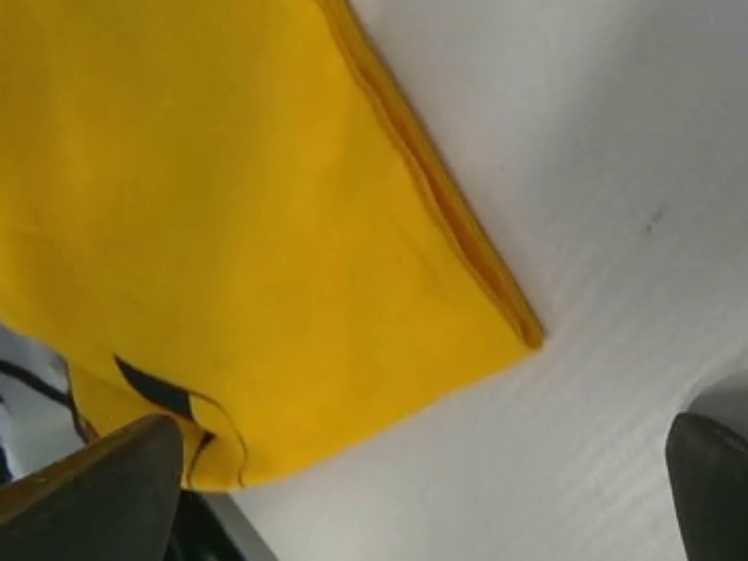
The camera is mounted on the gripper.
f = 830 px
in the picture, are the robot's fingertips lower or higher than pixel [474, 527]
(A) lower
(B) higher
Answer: B
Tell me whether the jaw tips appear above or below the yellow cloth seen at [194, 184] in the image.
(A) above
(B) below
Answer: B
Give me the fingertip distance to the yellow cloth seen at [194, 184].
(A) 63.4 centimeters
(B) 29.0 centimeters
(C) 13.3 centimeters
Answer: C
